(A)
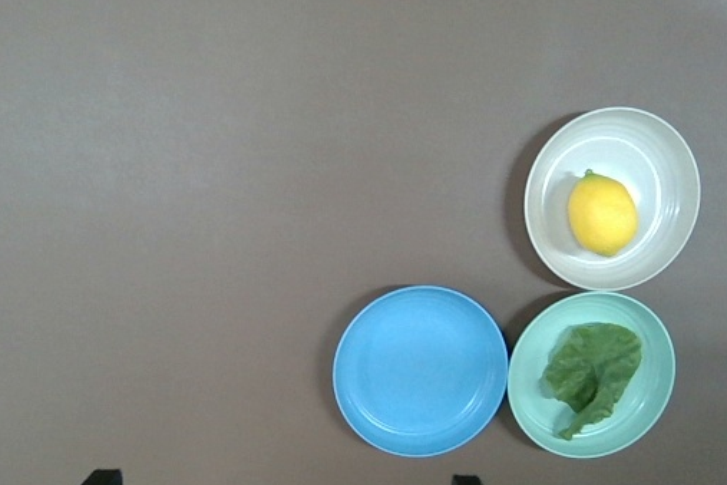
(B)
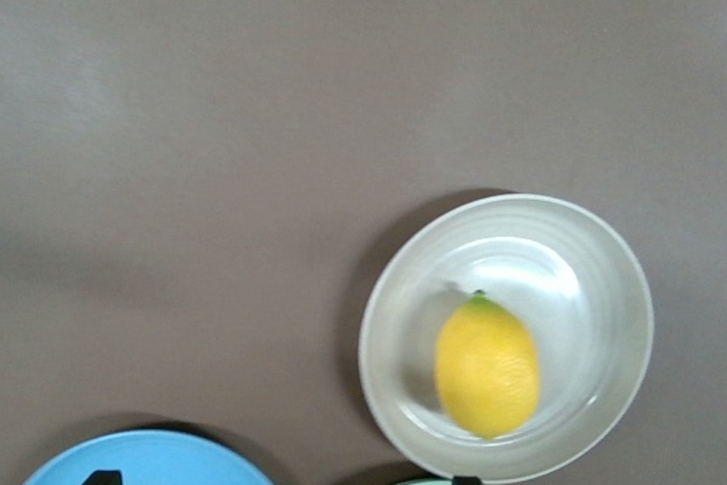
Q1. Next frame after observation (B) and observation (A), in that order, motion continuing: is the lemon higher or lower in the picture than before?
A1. Higher.

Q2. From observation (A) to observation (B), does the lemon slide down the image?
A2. Yes.

